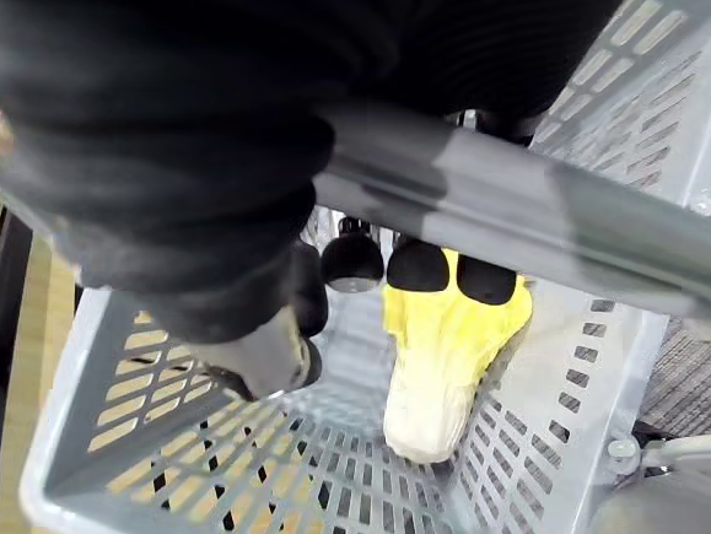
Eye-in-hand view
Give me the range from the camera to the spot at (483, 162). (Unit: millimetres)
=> 74 millimetres
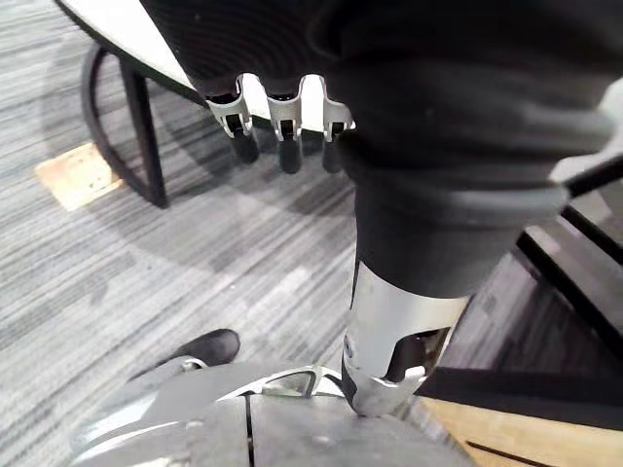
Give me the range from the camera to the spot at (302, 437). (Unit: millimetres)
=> 125 millimetres
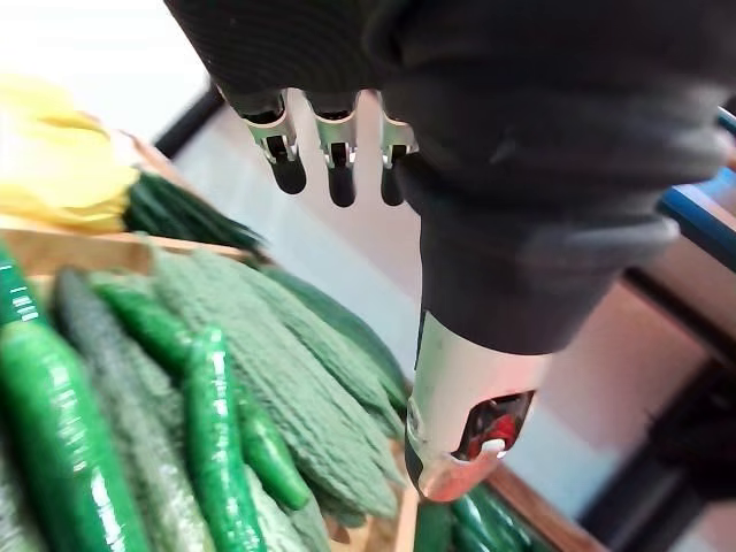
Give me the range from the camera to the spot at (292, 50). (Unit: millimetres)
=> 70 millimetres
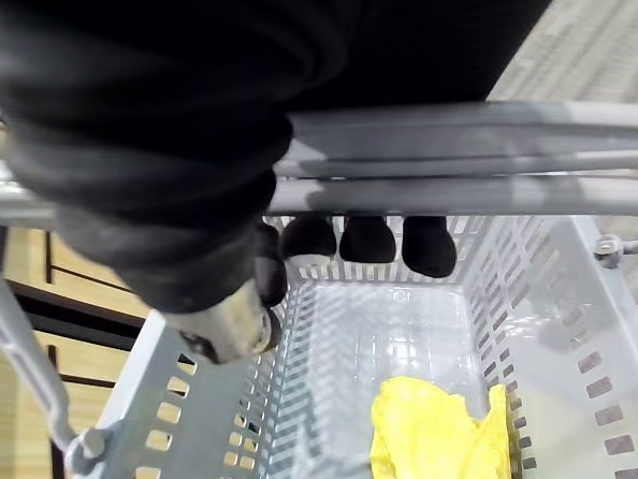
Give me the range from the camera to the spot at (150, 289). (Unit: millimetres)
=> 58 millimetres
